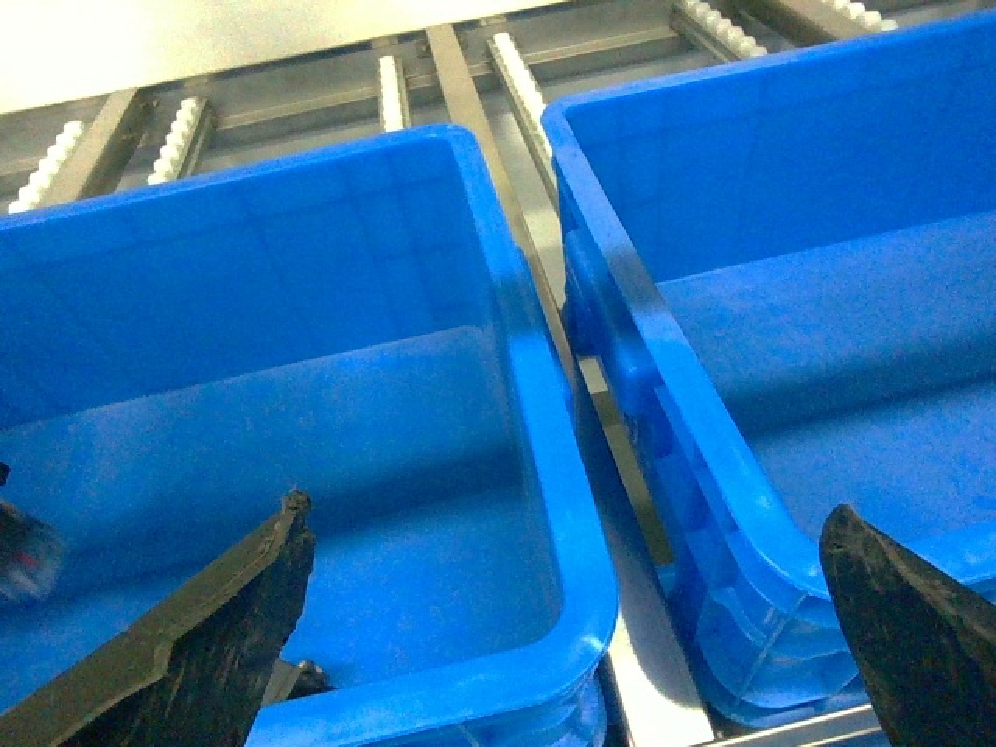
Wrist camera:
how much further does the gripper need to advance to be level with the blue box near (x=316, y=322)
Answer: 33.7 centimetres
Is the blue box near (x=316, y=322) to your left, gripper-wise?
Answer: yes
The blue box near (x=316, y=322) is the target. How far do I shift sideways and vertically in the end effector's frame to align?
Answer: left: 15.5 centimetres, down: 11.8 centimetres
